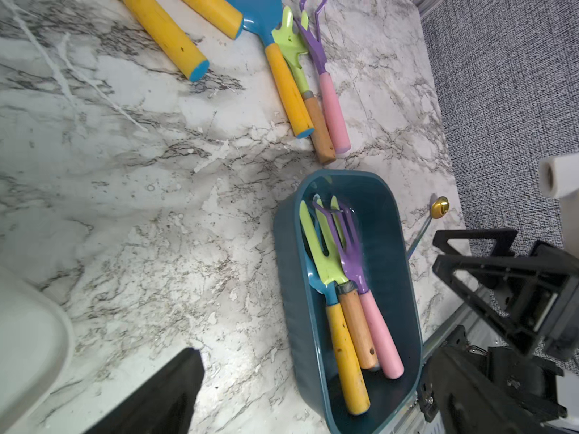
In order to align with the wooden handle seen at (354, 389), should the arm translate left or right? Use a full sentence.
With the gripper as reference, the wooden handle seen at (354, 389) sits to the right.
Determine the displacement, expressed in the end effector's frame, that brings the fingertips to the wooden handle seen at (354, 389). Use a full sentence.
The gripper should go 1.6 inches right, 6.4 inches down and 3.2 inches forward.
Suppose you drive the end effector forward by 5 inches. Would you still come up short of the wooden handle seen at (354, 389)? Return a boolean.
false
